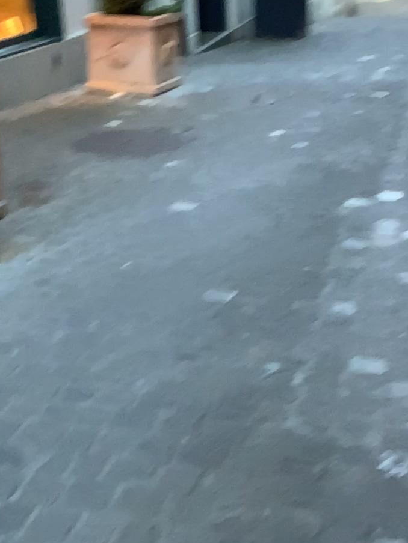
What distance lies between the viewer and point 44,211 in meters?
4.22

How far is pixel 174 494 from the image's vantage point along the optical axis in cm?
214

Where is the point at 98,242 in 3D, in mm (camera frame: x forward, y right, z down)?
(3790, -416, -116)

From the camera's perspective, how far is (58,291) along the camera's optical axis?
10.8 ft

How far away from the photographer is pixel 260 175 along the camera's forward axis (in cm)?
472

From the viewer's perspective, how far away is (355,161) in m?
4.88

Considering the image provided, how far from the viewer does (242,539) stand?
200cm

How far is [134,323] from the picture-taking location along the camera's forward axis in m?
3.02

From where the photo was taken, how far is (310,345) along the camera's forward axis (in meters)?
2.87

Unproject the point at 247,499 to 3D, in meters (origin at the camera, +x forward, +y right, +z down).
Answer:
(2.14, 0.09, 0.50)

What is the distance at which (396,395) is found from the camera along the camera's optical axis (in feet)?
8.43
